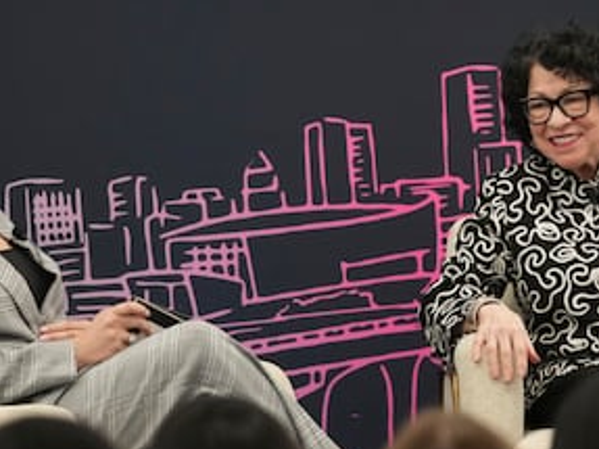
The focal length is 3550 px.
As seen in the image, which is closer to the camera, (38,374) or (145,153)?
(38,374)

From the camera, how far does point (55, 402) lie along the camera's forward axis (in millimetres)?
7872

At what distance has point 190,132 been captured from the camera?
9.90 metres

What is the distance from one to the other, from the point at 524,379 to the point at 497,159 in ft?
6.52

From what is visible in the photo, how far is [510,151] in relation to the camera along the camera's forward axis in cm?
994

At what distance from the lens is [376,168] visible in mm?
9946

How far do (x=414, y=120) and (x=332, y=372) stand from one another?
750mm

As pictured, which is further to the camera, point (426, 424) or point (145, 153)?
point (145, 153)

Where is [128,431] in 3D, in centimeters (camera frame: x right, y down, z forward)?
(-38, 45, 780)

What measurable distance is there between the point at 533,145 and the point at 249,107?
5.31 feet

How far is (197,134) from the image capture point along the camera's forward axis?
32.5 feet

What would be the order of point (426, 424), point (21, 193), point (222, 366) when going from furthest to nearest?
point (21, 193) → point (222, 366) → point (426, 424)

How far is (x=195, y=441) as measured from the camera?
14.1 ft

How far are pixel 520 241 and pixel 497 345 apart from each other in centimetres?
56

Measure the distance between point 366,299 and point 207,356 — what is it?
89.1 inches

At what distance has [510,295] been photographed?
335 inches

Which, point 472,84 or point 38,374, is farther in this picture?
point 472,84

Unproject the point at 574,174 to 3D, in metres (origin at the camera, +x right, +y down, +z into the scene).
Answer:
(0.65, -0.12, 8.38)

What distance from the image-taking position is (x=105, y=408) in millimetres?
7770

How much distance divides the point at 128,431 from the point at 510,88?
131 cm

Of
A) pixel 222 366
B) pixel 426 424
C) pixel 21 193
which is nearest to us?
pixel 426 424

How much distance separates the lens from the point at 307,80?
9.92 metres

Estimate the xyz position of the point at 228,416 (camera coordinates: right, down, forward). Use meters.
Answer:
(-0.09, 0.23, 4.34)
